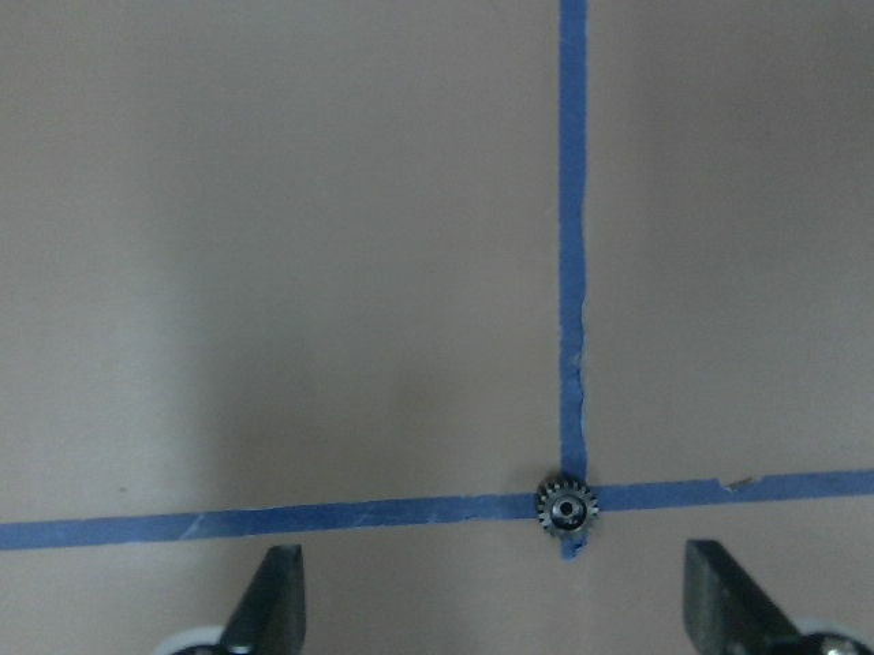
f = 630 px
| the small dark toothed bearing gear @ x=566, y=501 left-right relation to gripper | right |
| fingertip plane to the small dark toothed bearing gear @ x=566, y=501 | 2 inches |
